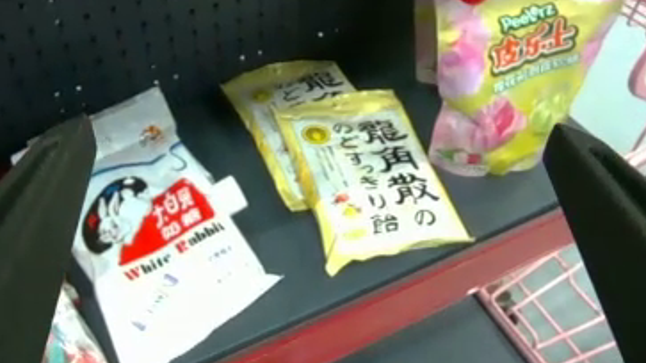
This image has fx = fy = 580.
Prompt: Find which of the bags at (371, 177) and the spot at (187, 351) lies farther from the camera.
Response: bags at (371, 177)

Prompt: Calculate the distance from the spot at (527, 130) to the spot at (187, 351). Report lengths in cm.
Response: 36

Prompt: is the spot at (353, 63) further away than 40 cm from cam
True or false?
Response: true

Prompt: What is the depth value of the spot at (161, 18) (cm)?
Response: 54

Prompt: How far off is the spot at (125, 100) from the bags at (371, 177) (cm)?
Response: 26

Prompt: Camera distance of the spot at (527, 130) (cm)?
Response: 56

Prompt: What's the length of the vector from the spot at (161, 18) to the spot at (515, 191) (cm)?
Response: 38

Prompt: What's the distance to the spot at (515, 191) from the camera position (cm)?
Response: 57

